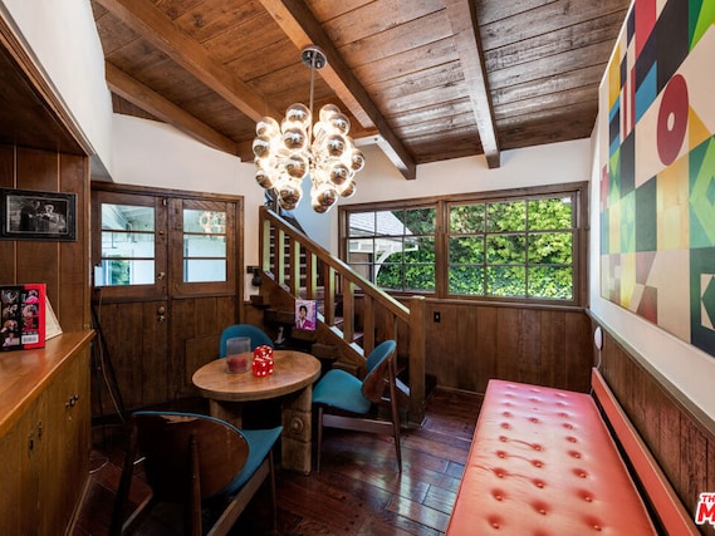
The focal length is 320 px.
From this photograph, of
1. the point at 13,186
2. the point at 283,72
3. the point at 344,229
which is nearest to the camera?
the point at 13,186

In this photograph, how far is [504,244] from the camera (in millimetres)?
3476

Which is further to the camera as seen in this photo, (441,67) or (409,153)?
(409,153)

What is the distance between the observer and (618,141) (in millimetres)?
1687

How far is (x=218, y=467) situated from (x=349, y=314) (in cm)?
178

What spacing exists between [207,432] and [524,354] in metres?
3.14

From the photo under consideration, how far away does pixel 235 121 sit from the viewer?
333cm

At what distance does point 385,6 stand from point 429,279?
2.70 meters

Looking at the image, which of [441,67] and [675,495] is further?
[441,67]

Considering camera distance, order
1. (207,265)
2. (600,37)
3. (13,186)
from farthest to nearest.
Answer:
1. (207,265)
2. (600,37)
3. (13,186)

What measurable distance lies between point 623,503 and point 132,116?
442 centimetres

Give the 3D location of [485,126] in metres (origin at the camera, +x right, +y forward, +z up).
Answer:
(1.12, 2.80, 1.24)

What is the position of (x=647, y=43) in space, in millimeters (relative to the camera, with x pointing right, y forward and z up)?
(1164, 1287, 902)

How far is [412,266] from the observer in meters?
3.99

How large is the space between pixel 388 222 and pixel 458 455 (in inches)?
106

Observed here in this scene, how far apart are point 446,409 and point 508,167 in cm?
258

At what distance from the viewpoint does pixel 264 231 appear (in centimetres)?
365

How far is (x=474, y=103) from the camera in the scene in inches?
101

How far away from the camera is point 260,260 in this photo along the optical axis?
143 inches

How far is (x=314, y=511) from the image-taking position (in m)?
1.80

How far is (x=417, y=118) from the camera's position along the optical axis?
311cm

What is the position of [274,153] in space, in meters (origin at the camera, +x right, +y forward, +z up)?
(-0.55, 2.09, 0.76)
